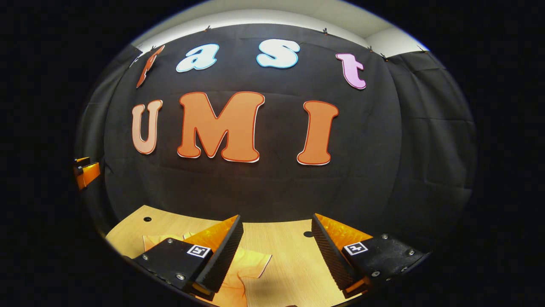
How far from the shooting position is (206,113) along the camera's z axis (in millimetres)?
467

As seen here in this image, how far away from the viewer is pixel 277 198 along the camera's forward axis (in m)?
0.600

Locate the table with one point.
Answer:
(289, 264)

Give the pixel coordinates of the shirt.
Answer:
(249, 266)

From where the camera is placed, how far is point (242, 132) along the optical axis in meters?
0.502

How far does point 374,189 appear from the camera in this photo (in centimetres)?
67.7

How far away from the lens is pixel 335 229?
94 mm

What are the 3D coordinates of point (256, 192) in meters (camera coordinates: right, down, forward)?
(-0.075, 0.179, 0.579)

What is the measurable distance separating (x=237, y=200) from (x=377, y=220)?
1.013 meters

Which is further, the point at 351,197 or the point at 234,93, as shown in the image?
the point at 351,197

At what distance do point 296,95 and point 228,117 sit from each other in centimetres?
29.2

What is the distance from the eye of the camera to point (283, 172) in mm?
566

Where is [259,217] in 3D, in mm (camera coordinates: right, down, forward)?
(-70, 343, 621)

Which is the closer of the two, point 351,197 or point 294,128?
point 294,128

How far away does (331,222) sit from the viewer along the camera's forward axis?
108 mm

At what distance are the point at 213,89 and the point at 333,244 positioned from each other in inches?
24.09

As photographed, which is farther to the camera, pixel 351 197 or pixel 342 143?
pixel 351 197

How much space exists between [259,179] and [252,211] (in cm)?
20.0

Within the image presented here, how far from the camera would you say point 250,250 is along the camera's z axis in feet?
1.343
